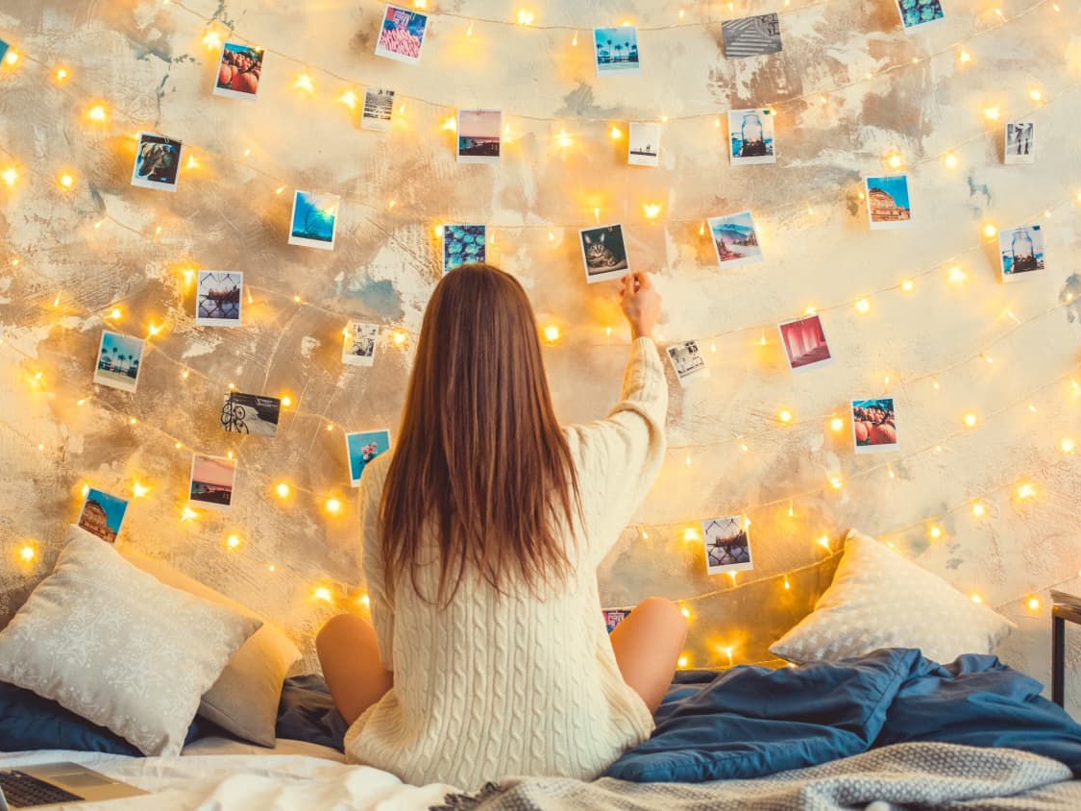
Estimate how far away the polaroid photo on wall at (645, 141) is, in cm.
256.4
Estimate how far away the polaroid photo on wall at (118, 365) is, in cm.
255.3
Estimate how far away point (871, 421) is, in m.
2.56
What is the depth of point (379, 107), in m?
2.57
